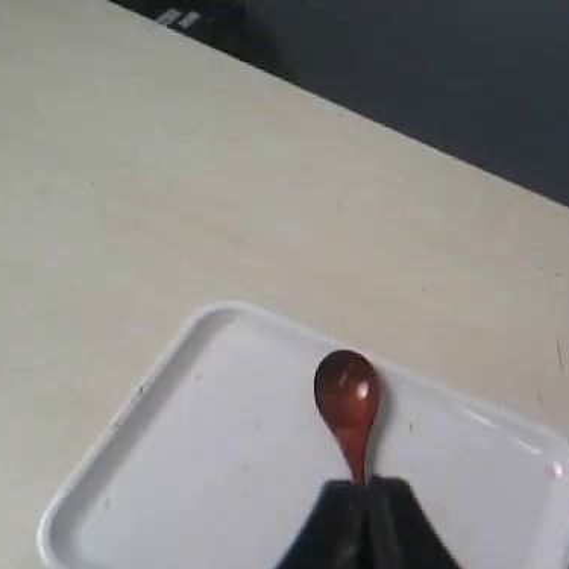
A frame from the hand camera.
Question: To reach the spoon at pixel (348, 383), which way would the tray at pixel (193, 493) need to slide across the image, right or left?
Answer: right

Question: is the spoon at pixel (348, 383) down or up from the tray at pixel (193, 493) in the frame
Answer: up

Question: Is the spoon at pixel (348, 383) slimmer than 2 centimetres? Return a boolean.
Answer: False

